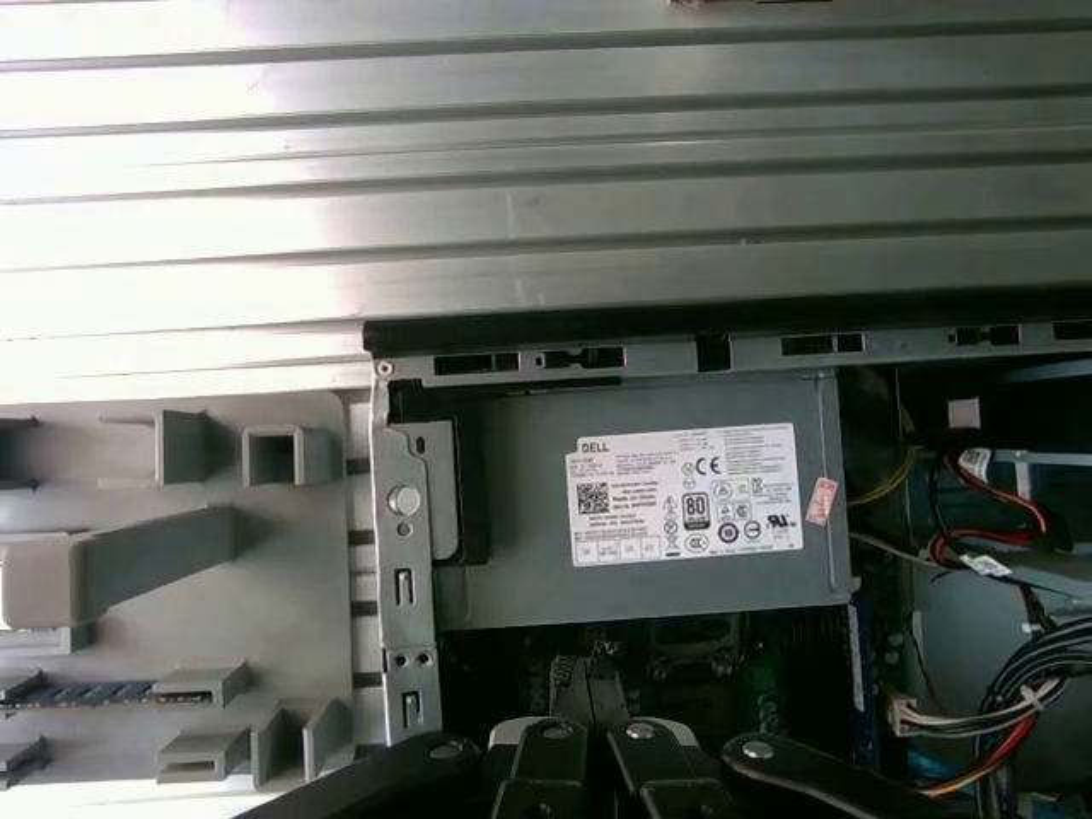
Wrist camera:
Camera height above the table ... 0.38m.
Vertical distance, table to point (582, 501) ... 0.15m.
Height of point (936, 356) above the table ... 0.16m.
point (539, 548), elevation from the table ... 0.15m.
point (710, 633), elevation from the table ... 0.02m.
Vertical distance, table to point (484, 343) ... 0.17m.
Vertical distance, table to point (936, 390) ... 0.15m.
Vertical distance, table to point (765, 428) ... 0.15m.
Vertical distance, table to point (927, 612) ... 0.00m.
